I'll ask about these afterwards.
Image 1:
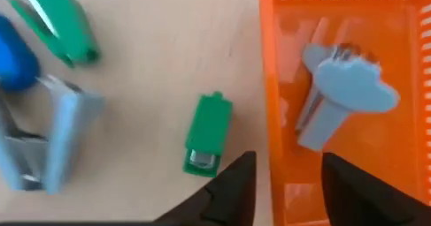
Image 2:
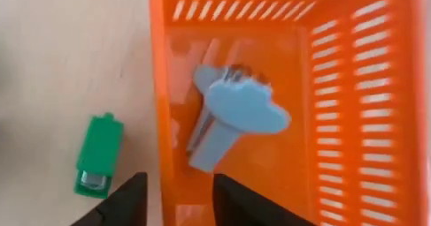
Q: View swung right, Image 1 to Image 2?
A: Yes
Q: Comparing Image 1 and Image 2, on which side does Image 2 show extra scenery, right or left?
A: Right
